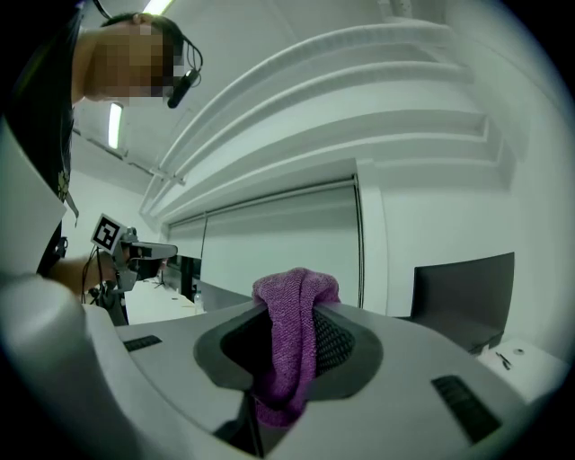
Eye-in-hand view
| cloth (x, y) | x=292, y=351 |
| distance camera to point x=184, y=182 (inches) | 51 |
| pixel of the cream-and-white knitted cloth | not in frame |
